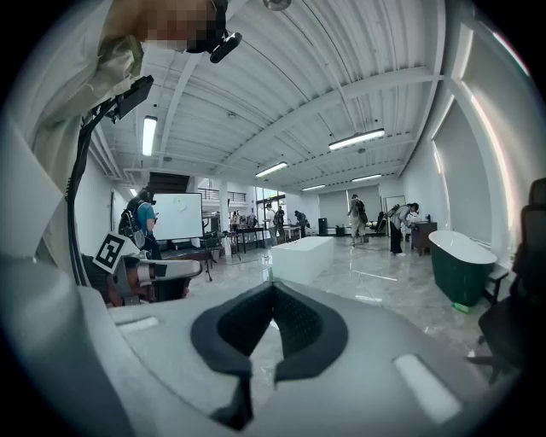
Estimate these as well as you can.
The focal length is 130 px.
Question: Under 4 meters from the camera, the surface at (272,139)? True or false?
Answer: true

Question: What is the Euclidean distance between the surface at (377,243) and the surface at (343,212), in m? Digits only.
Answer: 1.89

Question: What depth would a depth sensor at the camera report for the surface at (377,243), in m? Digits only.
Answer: 3.85

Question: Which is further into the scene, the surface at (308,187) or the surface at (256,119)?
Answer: surface at (308,187)

